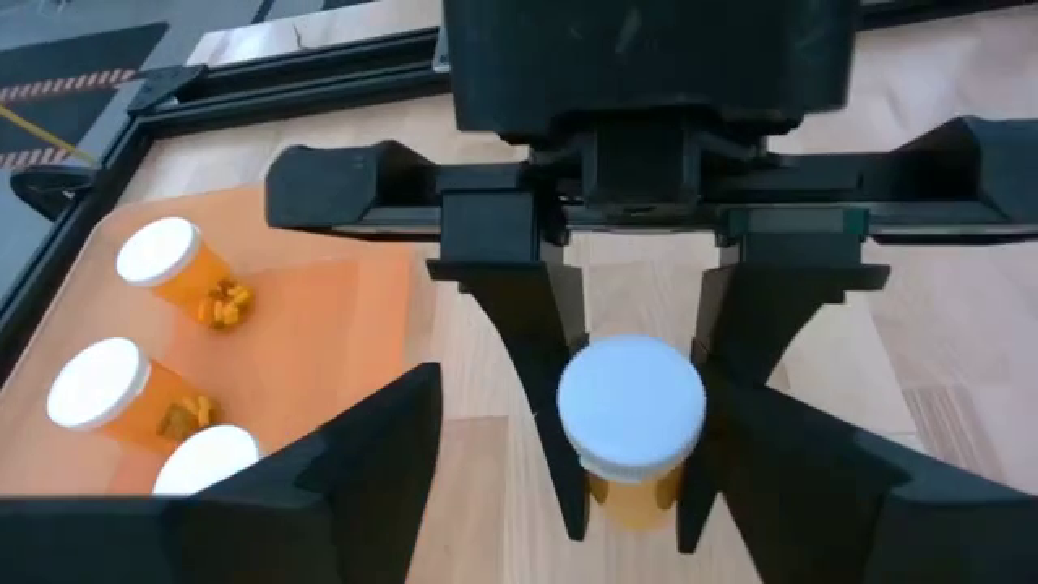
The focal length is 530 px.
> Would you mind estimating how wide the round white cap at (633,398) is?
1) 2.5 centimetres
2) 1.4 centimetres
1
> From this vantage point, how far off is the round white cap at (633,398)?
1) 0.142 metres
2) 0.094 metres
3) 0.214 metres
2
